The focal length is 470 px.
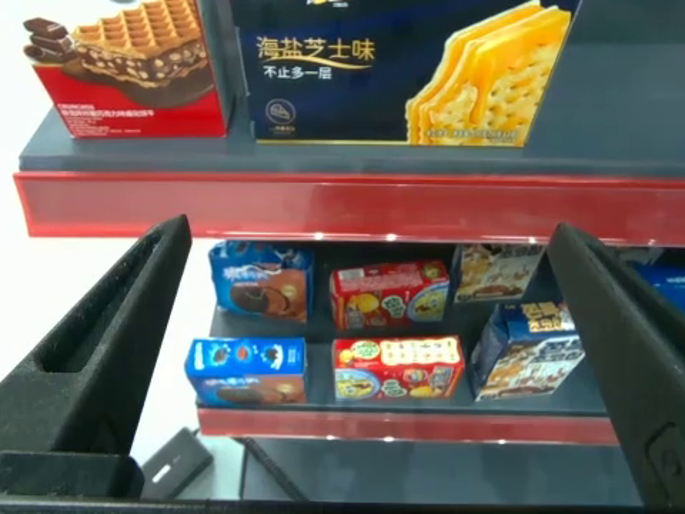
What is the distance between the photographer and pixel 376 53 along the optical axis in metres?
0.21

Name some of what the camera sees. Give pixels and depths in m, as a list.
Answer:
- red-and-white printed box [397,369]: 0.492 m
- blue-and-cream carton [528,353]: 0.463 m
- tilted pale carton [500,271]: 0.575 m
- blue cardboard biscuit box [259,279]: 0.562 m
- red cardboard snack box [390,293]: 0.551 m

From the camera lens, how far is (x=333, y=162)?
0.25m

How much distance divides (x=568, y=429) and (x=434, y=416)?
0.16 m

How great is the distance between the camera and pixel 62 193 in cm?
24.7

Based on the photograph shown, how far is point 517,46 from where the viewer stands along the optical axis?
0.696 feet

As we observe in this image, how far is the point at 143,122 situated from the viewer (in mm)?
248

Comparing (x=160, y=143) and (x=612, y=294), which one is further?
(x=160, y=143)

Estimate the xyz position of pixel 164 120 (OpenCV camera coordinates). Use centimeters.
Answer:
(-9.4, -7.3, 24.8)

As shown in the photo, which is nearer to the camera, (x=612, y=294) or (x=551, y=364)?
(x=612, y=294)

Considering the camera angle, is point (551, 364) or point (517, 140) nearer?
point (517, 140)

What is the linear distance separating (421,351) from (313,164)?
0.31m

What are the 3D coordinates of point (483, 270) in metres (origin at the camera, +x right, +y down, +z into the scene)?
(0.170, 0.016, 0.569)

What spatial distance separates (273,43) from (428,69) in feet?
0.24

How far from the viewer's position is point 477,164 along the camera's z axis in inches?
9.59

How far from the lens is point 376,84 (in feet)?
0.74

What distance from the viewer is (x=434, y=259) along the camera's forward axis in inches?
22.88

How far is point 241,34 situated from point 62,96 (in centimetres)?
10.4
